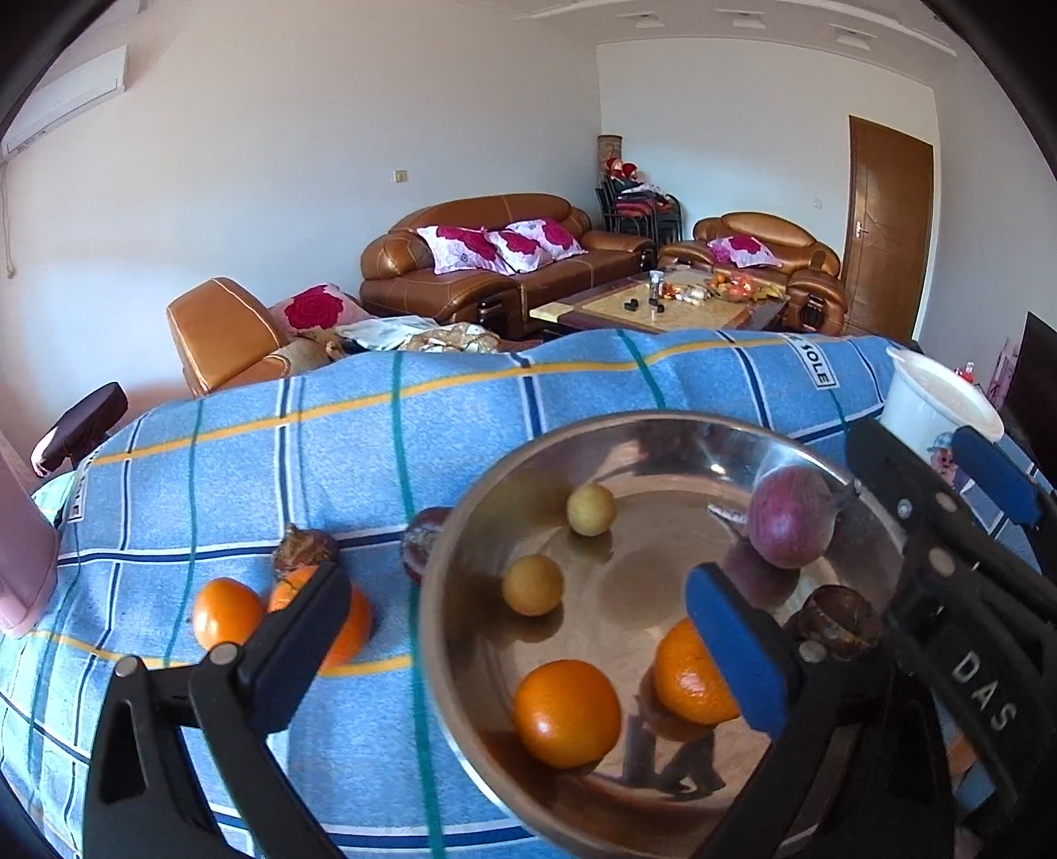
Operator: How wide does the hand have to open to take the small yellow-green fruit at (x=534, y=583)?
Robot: approx. 2.7 cm
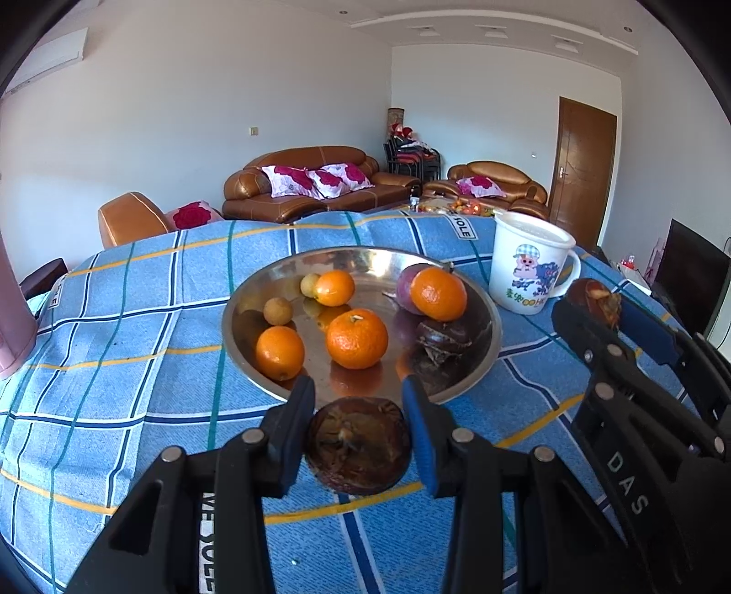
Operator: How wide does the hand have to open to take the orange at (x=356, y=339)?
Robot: approx. 4.6 cm
